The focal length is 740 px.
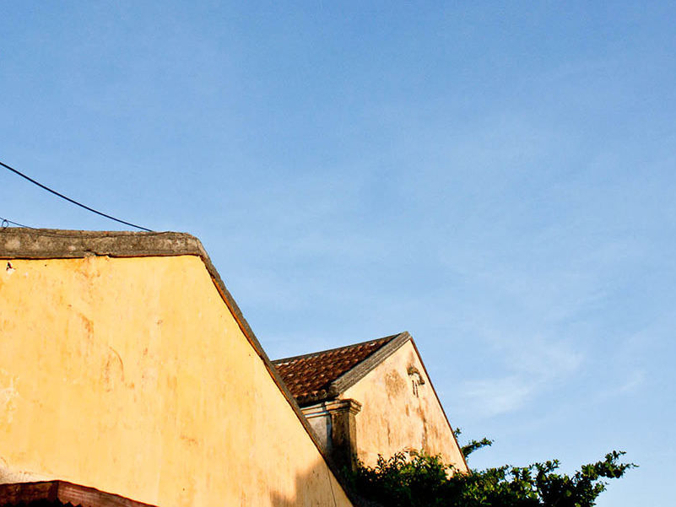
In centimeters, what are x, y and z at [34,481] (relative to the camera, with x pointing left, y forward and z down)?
(202, 492, 152)

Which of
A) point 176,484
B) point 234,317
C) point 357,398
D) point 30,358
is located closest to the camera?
point 30,358

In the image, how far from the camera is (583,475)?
1272 centimetres

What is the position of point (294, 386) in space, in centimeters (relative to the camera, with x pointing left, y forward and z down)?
(83, 1439, 258)

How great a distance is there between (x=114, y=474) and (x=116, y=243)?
6.14 ft

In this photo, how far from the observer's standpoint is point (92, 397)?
5.65m

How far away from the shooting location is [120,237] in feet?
20.7

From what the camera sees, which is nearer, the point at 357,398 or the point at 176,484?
the point at 176,484

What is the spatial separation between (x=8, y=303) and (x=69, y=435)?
106 cm

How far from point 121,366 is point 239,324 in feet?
6.51

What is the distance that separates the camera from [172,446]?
254 inches

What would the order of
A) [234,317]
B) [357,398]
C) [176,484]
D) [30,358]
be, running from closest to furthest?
[30,358]
[176,484]
[234,317]
[357,398]

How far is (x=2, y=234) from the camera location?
5.20 meters

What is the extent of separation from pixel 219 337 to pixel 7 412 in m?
2.79

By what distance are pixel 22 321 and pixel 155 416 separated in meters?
1.59

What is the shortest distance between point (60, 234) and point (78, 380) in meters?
1.11

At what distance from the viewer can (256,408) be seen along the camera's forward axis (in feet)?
26.0

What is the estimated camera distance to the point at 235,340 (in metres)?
7.76

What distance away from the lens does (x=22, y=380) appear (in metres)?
5.08

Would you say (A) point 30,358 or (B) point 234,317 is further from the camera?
(B) point 234,317

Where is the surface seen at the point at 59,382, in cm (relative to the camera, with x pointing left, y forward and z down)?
(203, 538, 94)

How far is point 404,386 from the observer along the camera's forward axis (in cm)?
1558
